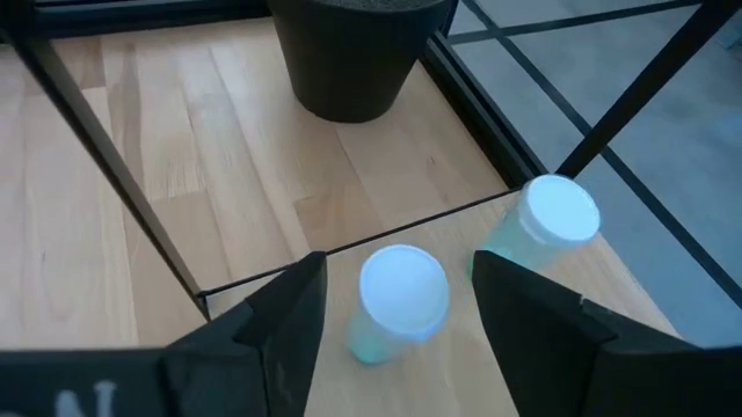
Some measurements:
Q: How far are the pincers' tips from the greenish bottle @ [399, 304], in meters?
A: roughly 0.010 meters
